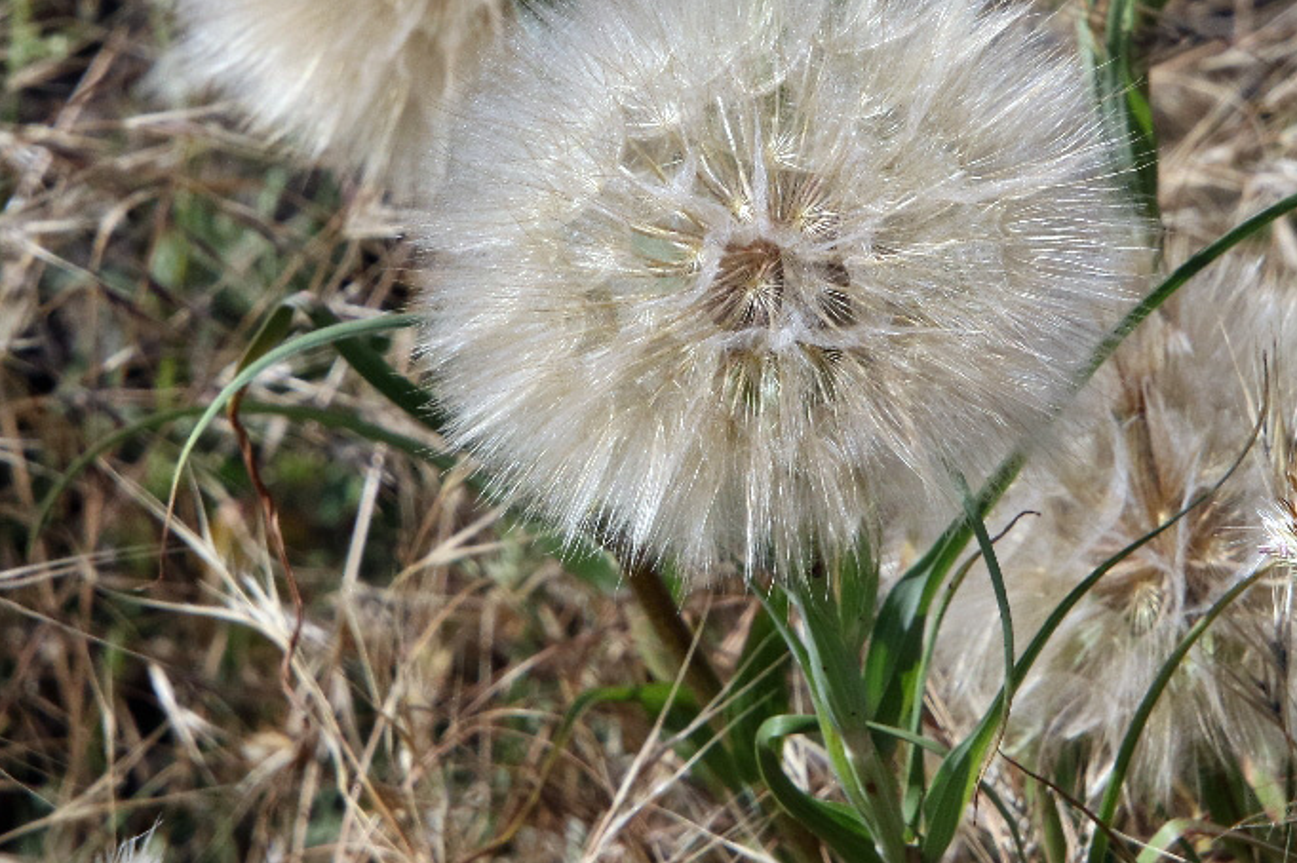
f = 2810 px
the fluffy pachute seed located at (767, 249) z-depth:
35 cm.
